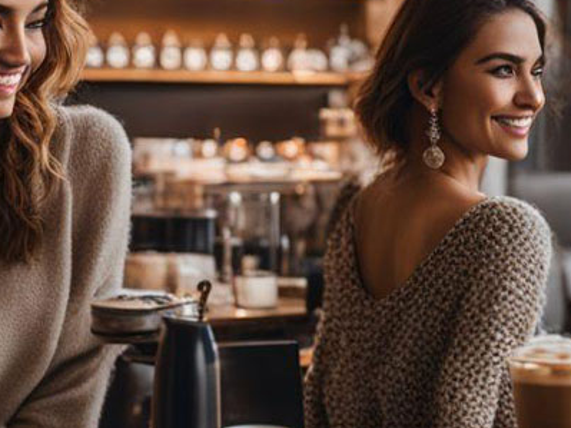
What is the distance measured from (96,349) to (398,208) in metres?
0.56

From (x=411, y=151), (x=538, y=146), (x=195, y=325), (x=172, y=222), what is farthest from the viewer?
(x=538, y=146)

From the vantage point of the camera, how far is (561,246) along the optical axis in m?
8.78

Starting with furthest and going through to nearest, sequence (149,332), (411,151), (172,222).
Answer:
1. (172,222)
2. (411,151)
3. (149,332)

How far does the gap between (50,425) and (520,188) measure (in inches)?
265

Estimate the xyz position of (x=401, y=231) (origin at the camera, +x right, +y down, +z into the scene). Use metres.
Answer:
(0.19, 0.03, 2.40)

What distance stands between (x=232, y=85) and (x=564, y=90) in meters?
2.12

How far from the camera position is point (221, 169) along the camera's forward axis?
7.43 m

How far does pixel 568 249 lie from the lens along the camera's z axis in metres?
8.81

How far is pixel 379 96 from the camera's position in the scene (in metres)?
2.57

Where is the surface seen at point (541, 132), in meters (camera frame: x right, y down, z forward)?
(1.59, -0.51, 9.12)

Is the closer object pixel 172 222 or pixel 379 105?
pixel 379 105

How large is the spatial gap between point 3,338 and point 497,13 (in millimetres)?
1000

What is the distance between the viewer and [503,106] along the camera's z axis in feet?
8.15

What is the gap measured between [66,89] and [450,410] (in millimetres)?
894

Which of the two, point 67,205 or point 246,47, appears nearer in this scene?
point 67,205

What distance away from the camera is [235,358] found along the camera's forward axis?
2381mm

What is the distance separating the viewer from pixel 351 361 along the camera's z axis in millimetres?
2398

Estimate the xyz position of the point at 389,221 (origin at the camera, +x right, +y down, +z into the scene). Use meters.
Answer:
(0.17, 0.01, 2.44)

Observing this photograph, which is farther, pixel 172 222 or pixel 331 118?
pixel 331 118

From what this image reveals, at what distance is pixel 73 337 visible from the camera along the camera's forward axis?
2.37 meters

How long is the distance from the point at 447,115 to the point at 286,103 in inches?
251

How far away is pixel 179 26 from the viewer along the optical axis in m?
8.46
